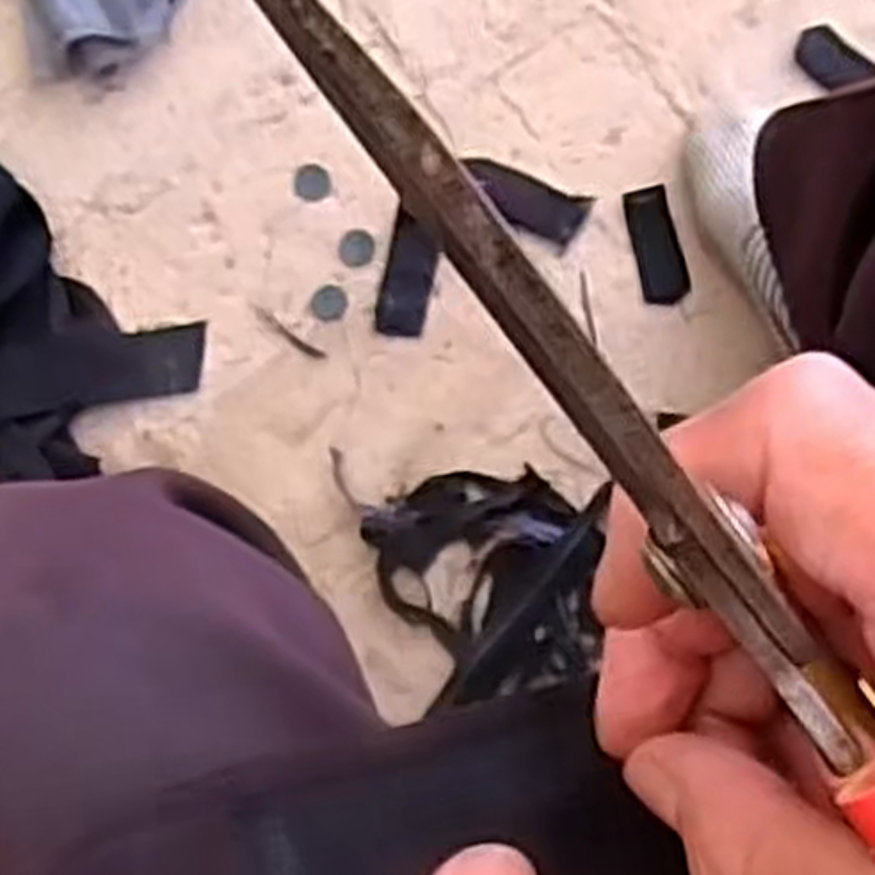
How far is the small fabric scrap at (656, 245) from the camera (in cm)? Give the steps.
Opposite edges: (642, 188), (671, 306)
Real size ≈ 7.1 cm
Apparent size = √((671 - 642)² + (306 - 188)²) = 122 px
Focal length ≈ 1330 px
Distance from the camera = focal length × real size / apparent size = 1330 × 7.1 / 122 = 77.4 cm
